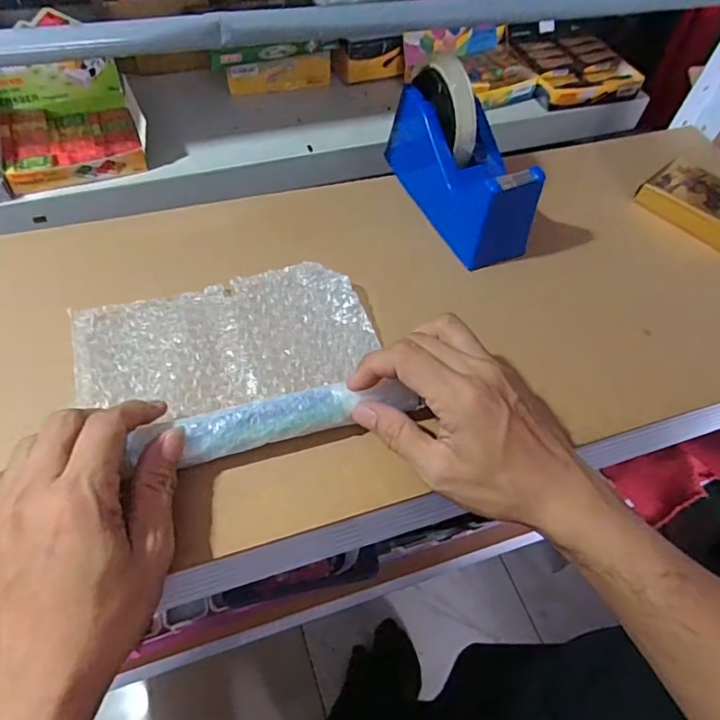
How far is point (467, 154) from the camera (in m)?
0.410
